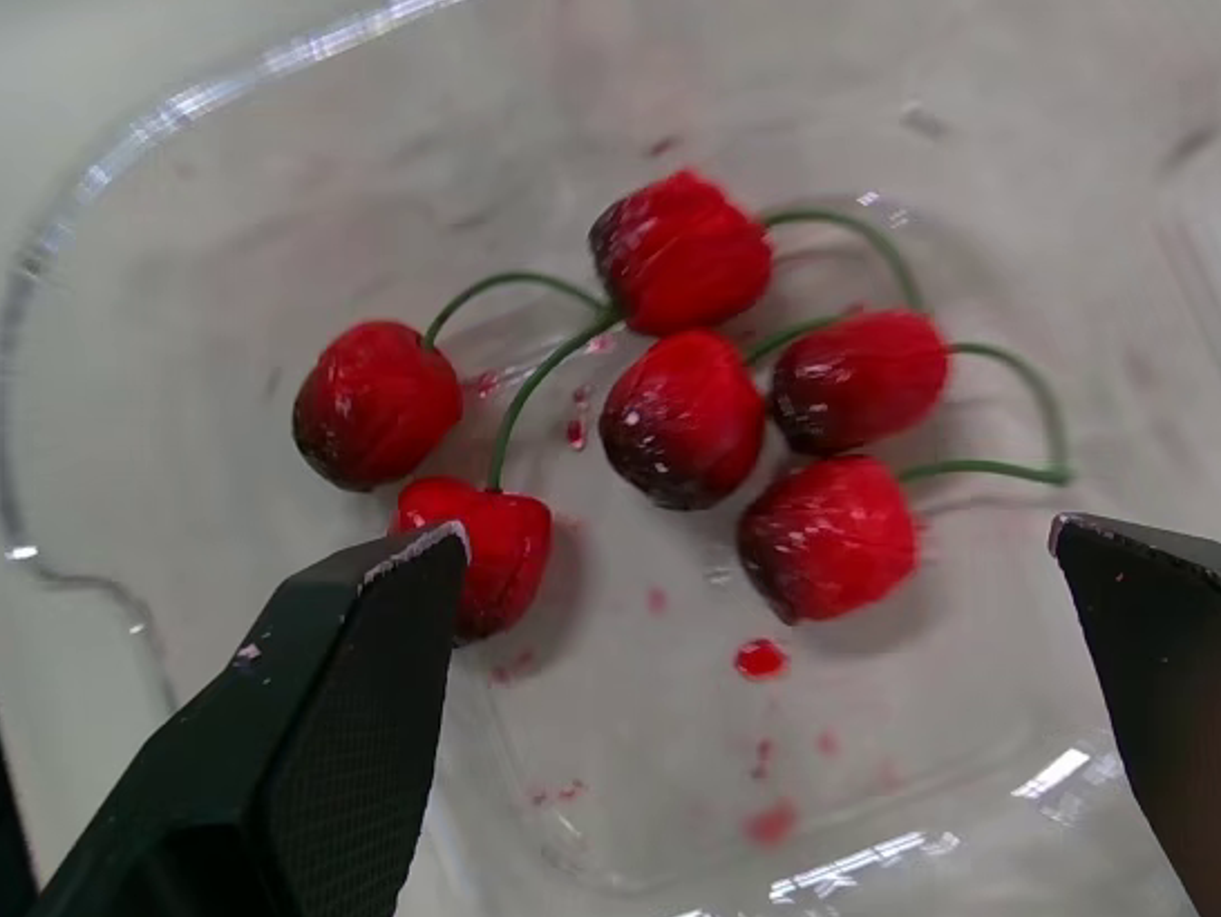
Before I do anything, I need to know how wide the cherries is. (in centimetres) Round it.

3 centimeters

